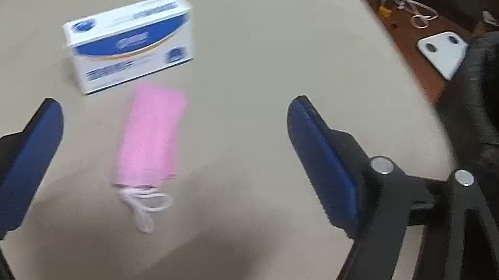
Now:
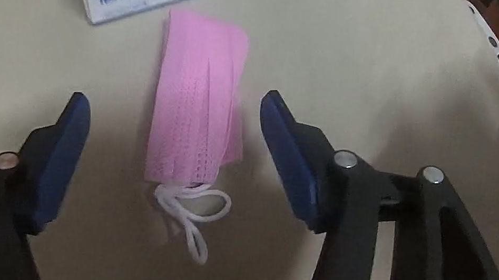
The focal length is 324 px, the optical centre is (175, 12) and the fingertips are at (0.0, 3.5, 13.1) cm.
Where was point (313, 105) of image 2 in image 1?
[236, 142]
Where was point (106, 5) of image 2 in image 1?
[93, 81]
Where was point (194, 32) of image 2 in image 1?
[146, 99]
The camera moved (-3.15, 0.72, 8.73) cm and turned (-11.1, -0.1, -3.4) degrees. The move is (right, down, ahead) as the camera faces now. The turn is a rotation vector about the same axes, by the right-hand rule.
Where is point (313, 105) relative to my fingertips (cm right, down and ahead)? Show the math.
Match in image 1: (236, 142)
Lens distortion: too large to triangulate
Depth by eye ≈ 14.7 cm
Right of the camera ≈ 6.9 cm
Down from the camera ≈ 4.7 cm
From the fingertips = (right, down, depth) − fingertips = (6.9, 4.7, 14.7) − (0.0, 3.5, 13.1) = (6.9, 1.2, 1.6) cm
Is that point where the fingertips would close? no
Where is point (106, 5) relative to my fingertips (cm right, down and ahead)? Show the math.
Match in image 1: (93, 81)
Lens distortion: too large to triangulate
Depth by eye ≈ 17.6 cm
Right of the camera = (x − centre x) × depth ÷ focal length = (106 − 175) × 17.6 ÷ 324 = -3.7 cm
Down from the camera = (y − centre y) × depth ÷ focal length = (5 − 12) × 17.6 ÷ 324 = -0.4 cm
From the fingertips = (right, down, depth) − fingertips = (-3.7, -0.4, 17.6) − (0.0, 3.5, 13.1) = (-3.7, -3.9, 4.5) cm
Is that point where the fingertips would close? no
